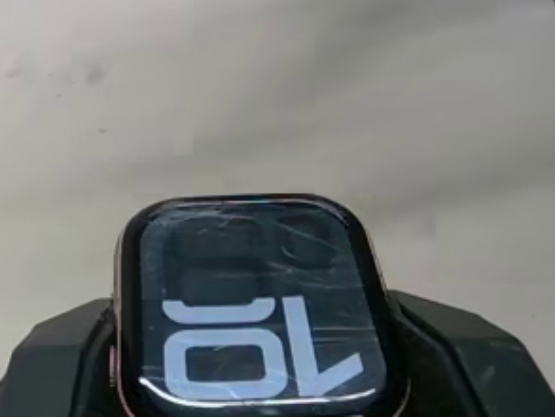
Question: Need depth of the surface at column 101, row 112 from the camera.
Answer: 381 millimeters from the camera.

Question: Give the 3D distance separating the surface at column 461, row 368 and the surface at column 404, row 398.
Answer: That's roughly 11 millimeters.

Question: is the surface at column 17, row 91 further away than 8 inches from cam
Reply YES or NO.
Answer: YES

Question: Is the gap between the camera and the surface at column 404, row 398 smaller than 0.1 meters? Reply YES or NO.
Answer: YES

